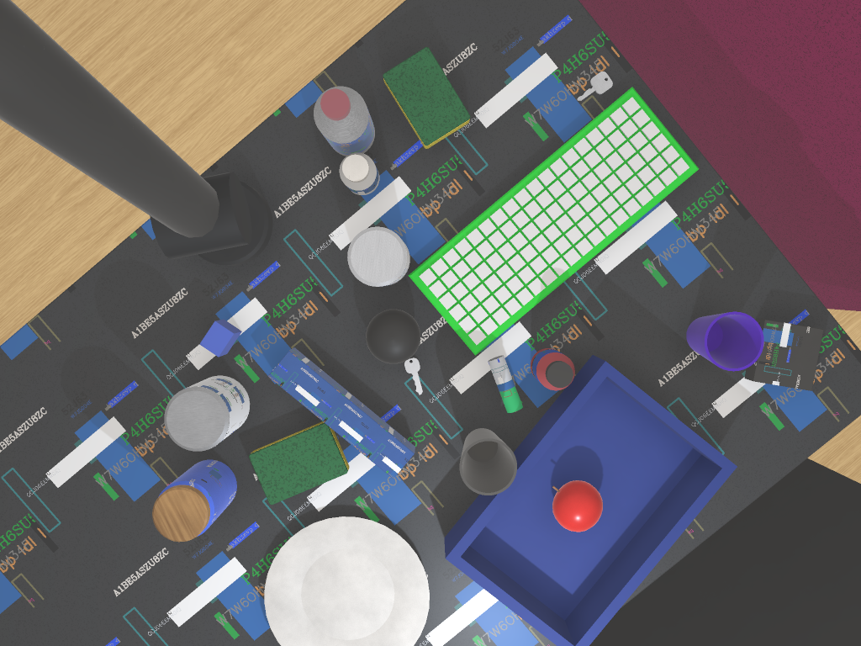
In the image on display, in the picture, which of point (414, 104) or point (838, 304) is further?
point (838, 304)

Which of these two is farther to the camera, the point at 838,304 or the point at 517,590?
the point at 838,304

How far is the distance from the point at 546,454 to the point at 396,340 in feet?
0.812

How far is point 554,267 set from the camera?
38.50 inches

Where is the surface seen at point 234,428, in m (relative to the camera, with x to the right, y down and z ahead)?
(-0.232, 0.125, 0.940)

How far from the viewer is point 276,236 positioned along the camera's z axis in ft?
3.258

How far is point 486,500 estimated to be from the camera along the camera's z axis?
959 mm

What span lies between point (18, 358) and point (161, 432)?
203mm

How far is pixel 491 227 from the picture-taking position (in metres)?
0.975

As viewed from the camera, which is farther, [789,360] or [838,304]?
[838,304]

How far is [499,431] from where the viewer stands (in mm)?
1007

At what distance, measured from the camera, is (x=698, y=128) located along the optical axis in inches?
52.55

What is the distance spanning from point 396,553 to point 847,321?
1.278 m

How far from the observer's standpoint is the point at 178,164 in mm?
708

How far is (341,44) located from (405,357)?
1039 millimetres

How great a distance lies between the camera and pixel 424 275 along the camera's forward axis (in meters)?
0.979

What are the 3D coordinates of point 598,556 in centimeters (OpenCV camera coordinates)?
(21.4, 29.8, 101.3)
